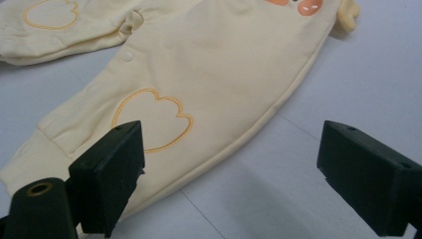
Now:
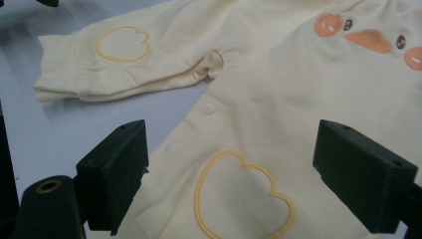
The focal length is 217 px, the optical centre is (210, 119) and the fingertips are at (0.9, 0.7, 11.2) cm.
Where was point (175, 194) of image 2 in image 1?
[93, 121]
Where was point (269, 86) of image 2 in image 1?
[182, 35]
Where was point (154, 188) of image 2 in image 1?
[73, 117]
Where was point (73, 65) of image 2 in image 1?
out of view
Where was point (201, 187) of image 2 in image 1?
[118, 117]
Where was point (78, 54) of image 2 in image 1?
[3, 22]
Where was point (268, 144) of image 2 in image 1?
[178, 80]
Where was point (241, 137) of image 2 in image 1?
[155, 77]
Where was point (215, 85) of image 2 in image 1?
[134, 37]
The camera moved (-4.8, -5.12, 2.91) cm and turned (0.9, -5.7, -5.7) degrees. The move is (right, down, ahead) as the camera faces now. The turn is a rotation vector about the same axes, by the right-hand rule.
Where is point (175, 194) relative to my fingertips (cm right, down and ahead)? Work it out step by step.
In image 1: (93, 121)
Lens distortion: small
Corrected for the turn = (93, 121) rotated by (-0.9, 5.7, 5.7) degrees = (120, 114)
Disparity in y = 114 - 194 = -80 px
Pixels from centre = 114 - 119 = -5 px
Depth = (focal length * move down - pixels from centre * move ahead) / disparity = (217 * (-5.12) - (-5) * 2.91) / (-80) = (-1111.04 - (-14.55)) / (-80) = -1096.49 / (-80) = 13.7 cm
Right of the camera = (x - centre x) * depth / focal length = (175 - 210) * 13.7 / 217 = -2.2 cm
Down from the camera = (y - centre y) * depth / focal length = (194 - 119) * 13.7 / 217 = 4.7 cm
From the fingertips = (right, down, depth) - fingertips = (-2.2, 4.7, 13.7) - (0.9, 0.7, 11.2) = (-3.1, 4.0, 2.5) cm
Would closing now pinch that exact spot? no
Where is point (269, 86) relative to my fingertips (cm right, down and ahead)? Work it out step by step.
In image 1: (182, 35)
Lens distortion: small
Corrected for the turn = (182, 35) rotated by (-0.9, 5.7, 5.7) degrees = (212, 38)
Disparity in x = 212 - 269 = -57 px
Pixels from centre = 212 - 210 = 2 px
Depth = (focal length * move right - pixels from centre * move ahead) / disparity = (217 * (-4.8) - 2 * 2.91) / (-57) = (-1041.6 - 5.82) / (-57) = -1047.42 / (-57) = 18.4 cm
Right of the camera = (x - centre x) * depth / focal length = (269 - 210) * 18.4 / 217 = 5.0 cm
Down from the camera = (y - centre y) * depth / focal length = (86 - 119) * 18.4 / 217 = -2.8 cm
From the fingertips = (right, down, depth) - fingertips = (5.0, -2.8, 18.4) - (0.9, 0.7, 11.2) = (4.1, -3.5, 7.2) cm
Would closing now pinch that exact spot? no
